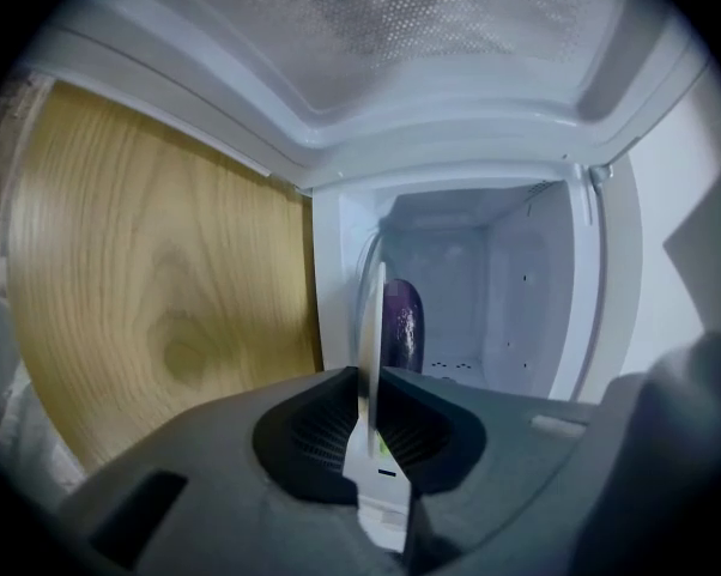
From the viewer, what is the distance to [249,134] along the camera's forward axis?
0.233 ft

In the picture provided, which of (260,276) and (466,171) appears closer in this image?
(466,171)

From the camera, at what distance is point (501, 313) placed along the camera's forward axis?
0.27 metres

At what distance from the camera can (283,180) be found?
138mm

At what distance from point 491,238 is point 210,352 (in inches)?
15.89

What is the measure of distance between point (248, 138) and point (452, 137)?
112 mm

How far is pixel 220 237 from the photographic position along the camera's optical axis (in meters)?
0.10

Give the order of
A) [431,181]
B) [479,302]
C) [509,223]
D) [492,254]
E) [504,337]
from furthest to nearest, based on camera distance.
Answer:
[479,302] > [492,254] > [504,337] > [509,223] > [431,181]

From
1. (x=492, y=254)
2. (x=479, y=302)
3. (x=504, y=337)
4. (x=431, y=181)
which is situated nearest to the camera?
(x=431, y=181)

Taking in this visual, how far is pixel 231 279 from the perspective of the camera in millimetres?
107

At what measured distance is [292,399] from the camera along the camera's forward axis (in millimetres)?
68

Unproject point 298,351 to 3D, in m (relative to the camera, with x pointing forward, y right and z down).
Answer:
(0.165, -0.059, 0.061)

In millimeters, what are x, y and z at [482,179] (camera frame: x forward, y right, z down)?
(102, 87, -78)

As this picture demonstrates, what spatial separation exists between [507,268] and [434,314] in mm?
173

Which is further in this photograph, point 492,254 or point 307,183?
point 492,254

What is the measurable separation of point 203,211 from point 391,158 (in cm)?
12.1

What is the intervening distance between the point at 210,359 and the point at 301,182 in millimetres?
142

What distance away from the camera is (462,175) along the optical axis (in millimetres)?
103

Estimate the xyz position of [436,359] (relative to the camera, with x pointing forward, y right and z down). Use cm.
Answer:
(36.3, 16.5, 15.8)

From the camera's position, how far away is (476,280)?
0.33 meters

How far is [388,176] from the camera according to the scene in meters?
0.12

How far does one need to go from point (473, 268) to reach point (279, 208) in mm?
354

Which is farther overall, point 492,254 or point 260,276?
point 492,254
